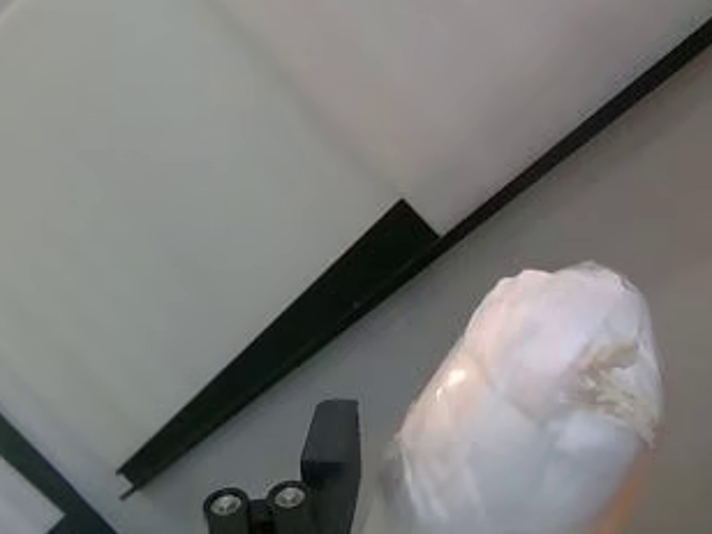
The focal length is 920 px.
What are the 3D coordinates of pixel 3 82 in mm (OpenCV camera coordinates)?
(-400, -214, 1091)

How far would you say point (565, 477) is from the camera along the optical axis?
0.144 m

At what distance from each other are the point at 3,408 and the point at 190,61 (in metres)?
1.461

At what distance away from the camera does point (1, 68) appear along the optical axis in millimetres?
1072

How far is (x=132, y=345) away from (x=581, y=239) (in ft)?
2.819

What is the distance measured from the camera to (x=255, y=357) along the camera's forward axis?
1.133m

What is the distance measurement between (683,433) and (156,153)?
1.936ft

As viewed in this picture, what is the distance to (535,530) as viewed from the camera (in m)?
0.147

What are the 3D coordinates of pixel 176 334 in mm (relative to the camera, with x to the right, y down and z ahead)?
(-227, 84, 1237)

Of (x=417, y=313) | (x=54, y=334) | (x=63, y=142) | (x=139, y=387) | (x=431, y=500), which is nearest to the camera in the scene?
(x=431, y=500)

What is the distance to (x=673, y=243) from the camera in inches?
23.93

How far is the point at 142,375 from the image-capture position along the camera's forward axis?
1421mm

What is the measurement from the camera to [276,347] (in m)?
1.083

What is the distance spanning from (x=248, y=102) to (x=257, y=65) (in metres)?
0.050

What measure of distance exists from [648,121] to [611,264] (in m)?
0.139

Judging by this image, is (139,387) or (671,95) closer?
(671,95)

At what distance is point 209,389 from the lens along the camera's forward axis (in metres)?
1.277

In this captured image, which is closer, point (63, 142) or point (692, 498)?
point (692, 498)

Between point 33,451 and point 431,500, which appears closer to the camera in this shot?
point 431,500

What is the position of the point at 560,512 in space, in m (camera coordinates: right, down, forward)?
(0.033, 0.039, 0.146)

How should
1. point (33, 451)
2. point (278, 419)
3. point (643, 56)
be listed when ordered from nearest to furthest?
1. point (643, 56)
2. point (278, 419)
3. point (33, 451)

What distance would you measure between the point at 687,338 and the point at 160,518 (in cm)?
139.0

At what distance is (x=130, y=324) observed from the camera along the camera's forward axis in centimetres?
132.2
